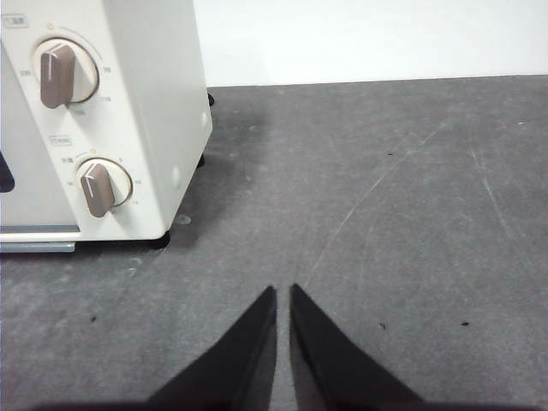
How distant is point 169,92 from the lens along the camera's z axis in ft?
0.99

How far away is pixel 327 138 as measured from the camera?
0.49m

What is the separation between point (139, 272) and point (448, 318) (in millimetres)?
225

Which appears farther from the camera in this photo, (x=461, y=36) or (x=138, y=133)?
(x=461, y=36)

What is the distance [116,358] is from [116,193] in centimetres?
10.6

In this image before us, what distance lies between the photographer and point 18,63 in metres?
0.22

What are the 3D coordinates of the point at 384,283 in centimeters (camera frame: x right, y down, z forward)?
(7.5, 5.8, 28.0)

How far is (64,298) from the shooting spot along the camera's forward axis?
0.28 m

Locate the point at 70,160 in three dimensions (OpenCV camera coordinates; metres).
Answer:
(-0.138, -0.029, 0.255)

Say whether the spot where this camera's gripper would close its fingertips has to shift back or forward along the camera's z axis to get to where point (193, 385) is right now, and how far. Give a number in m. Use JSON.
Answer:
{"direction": "back", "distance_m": 0.053}

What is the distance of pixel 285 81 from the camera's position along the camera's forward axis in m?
0.69

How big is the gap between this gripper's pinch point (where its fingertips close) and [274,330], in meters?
0.02

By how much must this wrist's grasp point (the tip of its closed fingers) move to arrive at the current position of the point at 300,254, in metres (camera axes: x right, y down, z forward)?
(0.015, 0.011, 0.187)

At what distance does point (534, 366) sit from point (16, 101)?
13.57 inches

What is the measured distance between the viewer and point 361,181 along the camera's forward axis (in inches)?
15.73

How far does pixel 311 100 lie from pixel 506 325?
1.476ft

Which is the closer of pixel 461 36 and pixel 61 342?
pixel 61 342

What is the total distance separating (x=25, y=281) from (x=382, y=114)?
465mm

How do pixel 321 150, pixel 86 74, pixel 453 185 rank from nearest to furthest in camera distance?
1. pixel 86 74
2. pixel 453 185
3. pixel 321 150

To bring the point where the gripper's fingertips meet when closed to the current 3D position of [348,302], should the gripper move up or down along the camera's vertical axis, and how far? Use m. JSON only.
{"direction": "down", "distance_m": 0.038}

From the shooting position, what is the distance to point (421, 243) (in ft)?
1.03

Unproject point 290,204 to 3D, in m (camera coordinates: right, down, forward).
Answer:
(0.010, 0.000, 0.372)

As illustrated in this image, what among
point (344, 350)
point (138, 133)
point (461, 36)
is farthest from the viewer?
point (461, 36)

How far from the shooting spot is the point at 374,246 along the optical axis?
0.32m

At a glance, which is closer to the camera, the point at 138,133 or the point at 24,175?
the point at 138,133

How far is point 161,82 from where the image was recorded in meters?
0.28

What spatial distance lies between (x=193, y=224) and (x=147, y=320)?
0.11m
